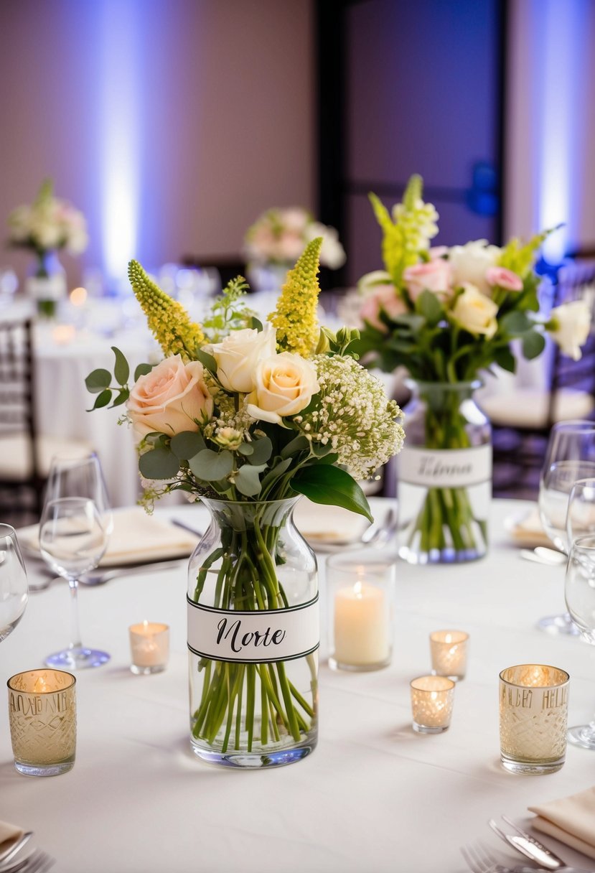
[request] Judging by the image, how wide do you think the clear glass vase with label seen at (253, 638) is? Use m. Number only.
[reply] 0.10
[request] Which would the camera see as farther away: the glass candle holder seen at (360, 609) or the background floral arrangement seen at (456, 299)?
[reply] background floral arrangement
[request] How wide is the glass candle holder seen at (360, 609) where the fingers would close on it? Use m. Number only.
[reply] 0.06
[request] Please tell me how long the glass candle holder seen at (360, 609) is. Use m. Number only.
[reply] 0.10
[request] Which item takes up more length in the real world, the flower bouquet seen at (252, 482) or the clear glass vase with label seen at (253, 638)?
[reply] flower bouquet
